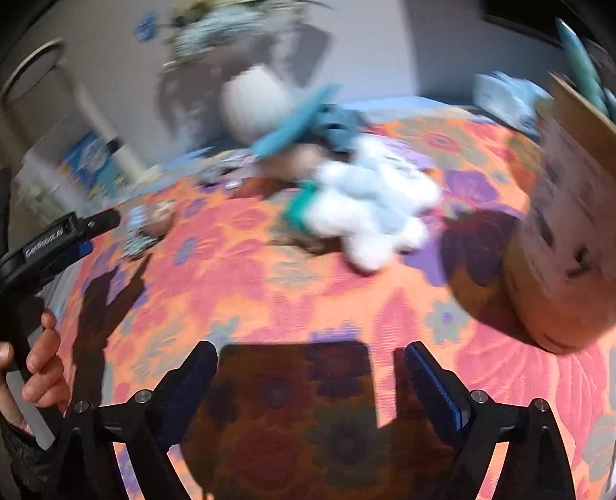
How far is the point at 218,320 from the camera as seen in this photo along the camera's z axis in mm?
167

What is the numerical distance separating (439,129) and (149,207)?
352mm

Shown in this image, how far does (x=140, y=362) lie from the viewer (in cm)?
16.3

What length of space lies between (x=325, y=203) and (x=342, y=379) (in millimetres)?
101

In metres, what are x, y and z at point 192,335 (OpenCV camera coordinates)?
(-0.088, 0.063, 0.166)

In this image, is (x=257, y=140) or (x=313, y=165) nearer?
(x=313, y=165)

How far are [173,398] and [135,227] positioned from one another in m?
0.246

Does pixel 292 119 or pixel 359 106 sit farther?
pixel 359 106

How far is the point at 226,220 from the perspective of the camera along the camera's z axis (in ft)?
0.789

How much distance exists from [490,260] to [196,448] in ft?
0.745

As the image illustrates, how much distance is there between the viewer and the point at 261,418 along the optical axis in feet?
0.378

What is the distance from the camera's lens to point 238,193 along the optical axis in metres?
0.266

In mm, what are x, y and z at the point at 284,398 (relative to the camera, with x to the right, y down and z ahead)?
(-13, 82, 120)

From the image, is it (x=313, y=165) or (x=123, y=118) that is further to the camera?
(x=123, y=118)

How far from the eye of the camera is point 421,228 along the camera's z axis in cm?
14.6

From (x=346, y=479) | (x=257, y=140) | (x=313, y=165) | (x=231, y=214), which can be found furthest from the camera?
(x=257, y=140)

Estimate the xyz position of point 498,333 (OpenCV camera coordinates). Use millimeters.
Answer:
(107, 43, 102)

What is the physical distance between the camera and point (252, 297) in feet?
0.563

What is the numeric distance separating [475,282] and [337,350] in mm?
94

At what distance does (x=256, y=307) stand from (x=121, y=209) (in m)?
0.412

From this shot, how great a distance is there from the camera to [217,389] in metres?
0.134

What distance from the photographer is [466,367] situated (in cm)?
9.9

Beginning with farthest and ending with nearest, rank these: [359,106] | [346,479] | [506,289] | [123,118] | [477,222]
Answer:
[123,118], [359,106], [477,222], [506,289], [346,479]
